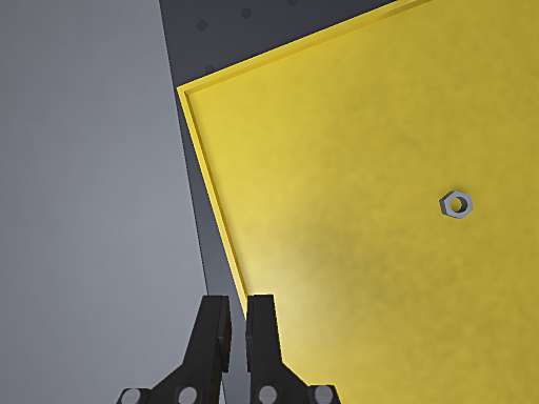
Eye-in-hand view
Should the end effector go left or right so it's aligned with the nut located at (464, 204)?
right
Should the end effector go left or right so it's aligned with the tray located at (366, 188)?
right
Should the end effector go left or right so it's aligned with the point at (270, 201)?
right
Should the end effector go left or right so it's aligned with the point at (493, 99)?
right
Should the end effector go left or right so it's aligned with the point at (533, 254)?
right
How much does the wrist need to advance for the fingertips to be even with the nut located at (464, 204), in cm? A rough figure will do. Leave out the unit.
9
